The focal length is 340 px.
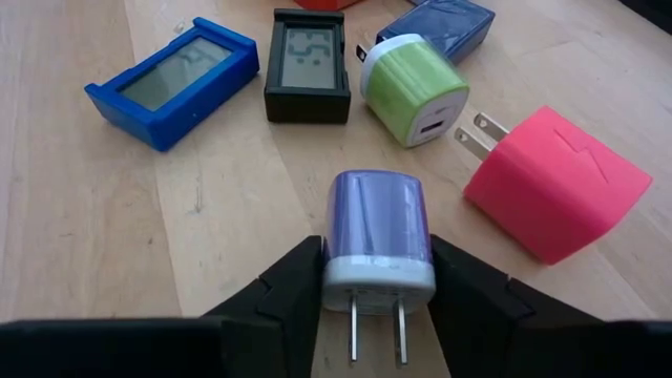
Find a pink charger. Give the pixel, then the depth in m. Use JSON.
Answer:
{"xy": [551, 184], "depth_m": 0.099}

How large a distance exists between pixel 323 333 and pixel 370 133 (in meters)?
0.082

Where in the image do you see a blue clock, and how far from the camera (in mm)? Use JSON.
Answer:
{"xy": [172, 78], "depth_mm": 138}

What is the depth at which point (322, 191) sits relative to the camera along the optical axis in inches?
5.04

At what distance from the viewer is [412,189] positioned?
3.86 inches

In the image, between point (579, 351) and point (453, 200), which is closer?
point (579, 351)

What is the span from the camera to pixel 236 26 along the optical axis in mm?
182

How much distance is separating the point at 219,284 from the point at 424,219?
66mm

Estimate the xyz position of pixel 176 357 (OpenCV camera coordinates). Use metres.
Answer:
(-0.017, 0.018, 0.036)

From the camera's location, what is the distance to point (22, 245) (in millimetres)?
109

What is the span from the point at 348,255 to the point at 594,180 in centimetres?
7.5

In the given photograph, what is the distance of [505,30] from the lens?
198 mm

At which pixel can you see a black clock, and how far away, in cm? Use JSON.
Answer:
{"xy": [308, 63], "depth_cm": 14.9}

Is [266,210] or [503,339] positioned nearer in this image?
[503,339]

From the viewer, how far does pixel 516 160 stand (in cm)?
10.4

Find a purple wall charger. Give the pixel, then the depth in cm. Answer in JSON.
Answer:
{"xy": [379, 236], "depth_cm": 8.9}

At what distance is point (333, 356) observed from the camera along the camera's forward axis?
0.098 metres

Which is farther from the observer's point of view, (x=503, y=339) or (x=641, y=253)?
(x=641, y=253)

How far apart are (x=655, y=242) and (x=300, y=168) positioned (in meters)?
0.136

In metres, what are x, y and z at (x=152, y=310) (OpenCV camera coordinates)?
(-0.055, 0.036, 0.101)

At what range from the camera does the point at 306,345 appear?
0.254 ft

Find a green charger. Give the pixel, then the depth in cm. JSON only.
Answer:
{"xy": [413, 89], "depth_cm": 12.4}
